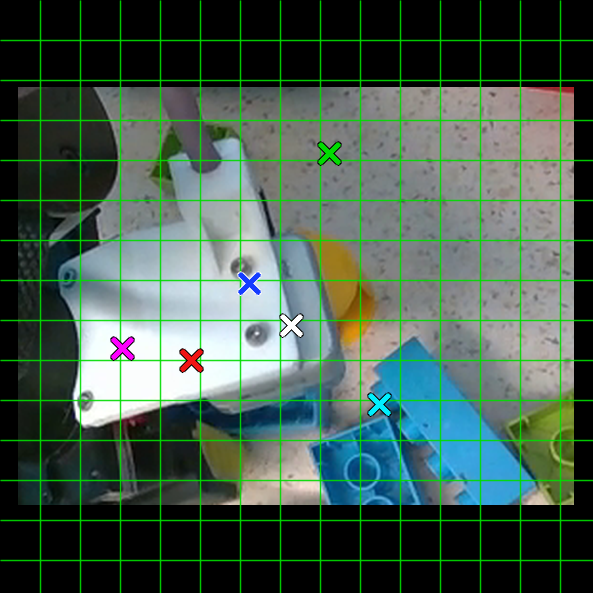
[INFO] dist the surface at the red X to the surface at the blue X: 1.0 inches
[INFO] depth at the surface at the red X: 7.7 inches
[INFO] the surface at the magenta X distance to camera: 7.9 inches
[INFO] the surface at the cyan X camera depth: 11.7 inches
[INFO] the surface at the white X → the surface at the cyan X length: 4.5 inches
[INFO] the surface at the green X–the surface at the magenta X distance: 6.6 inches
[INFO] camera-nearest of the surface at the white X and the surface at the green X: the surface at the white X
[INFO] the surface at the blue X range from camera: 7.7 inches
